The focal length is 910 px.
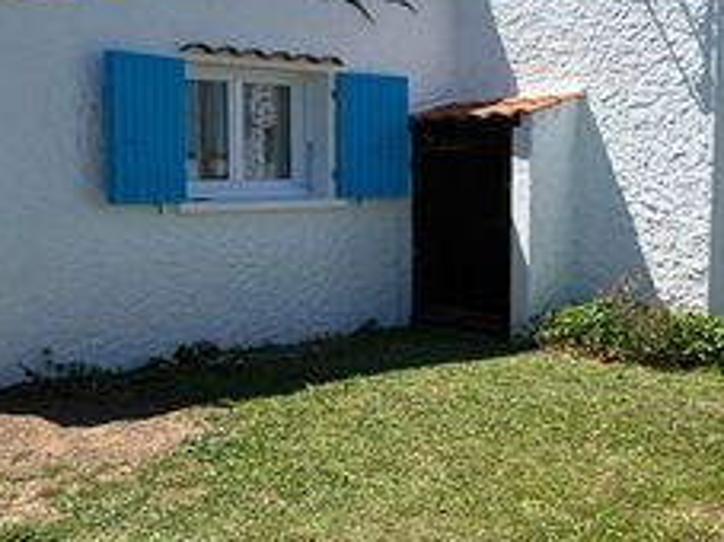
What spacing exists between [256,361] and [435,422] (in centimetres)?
231

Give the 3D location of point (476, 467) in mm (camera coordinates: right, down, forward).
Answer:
(620, 1083, 5240)

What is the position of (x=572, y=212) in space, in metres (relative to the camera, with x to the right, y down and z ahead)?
(2.03, -0.61, 9.09)

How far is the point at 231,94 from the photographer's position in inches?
319

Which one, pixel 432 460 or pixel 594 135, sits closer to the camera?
pixel 432 460

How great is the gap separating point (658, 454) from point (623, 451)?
0.63 ft

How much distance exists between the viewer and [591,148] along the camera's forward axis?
8.98 m

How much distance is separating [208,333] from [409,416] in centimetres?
243

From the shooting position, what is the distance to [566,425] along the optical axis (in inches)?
239

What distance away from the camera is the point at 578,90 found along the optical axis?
898 centimetres

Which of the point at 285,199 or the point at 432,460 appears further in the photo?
the point at 285,199

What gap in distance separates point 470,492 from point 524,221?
4.26m

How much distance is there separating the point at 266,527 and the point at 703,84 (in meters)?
5.91

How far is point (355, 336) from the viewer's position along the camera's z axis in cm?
908

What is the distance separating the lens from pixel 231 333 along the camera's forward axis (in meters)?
8.13

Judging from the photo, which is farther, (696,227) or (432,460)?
(696,227)

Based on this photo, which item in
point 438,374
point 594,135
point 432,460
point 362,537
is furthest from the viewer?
point 594,135

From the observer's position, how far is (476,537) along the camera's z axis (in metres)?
4.26

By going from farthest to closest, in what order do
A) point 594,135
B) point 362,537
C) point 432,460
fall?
point 594,135 > point 432,460 > point 362,537

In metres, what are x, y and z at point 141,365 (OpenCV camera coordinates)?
(-1.86, 0.77, 7.52)

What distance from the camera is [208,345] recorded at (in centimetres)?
790

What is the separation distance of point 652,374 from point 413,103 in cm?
379

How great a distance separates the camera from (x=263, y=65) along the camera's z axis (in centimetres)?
811
